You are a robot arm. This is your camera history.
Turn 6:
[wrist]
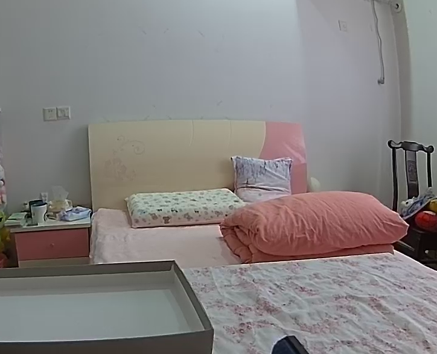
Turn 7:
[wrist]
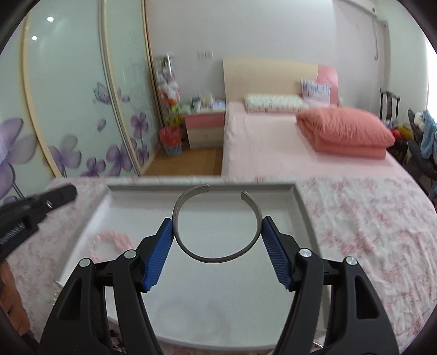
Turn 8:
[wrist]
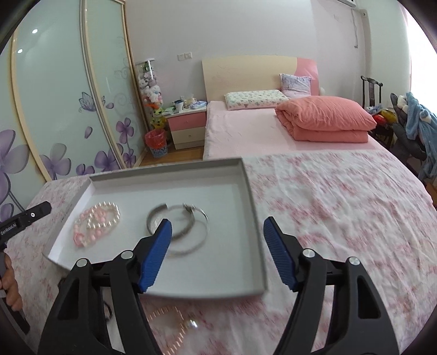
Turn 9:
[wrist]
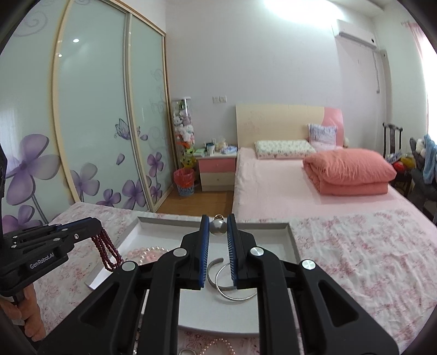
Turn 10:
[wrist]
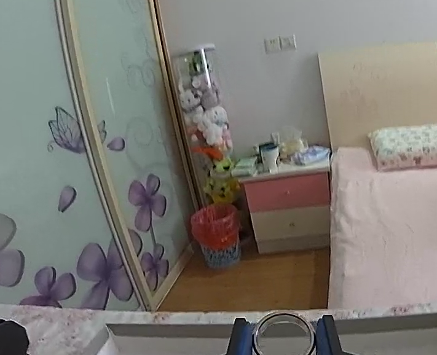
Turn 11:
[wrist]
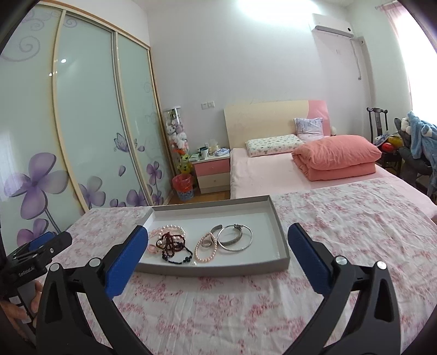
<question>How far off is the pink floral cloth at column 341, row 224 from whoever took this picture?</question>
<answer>0.28 m</answer>
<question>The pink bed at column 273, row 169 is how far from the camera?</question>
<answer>1.42 m</answer>
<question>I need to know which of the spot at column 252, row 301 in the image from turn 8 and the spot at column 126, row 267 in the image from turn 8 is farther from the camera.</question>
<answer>the spot at column 252, row 301 in the image from turn 8</answer>
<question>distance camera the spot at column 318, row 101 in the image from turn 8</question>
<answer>0.93 m</answer>
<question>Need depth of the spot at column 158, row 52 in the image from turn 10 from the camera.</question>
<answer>2.19 m</answer>
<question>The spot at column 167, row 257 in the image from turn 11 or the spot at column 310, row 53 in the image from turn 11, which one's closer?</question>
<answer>the spot at column 167, row 257 in the image from turn 11</answer>
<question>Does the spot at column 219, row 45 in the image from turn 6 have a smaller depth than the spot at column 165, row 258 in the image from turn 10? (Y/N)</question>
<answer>N</answer>
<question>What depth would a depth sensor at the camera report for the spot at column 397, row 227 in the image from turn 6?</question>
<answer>1.42 m</answer>
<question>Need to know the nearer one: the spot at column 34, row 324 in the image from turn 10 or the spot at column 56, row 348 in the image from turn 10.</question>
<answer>the spot at column 56, row 348 in the image from turn 10</answer>
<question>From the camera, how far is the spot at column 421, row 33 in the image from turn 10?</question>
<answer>1.80 m</answer>
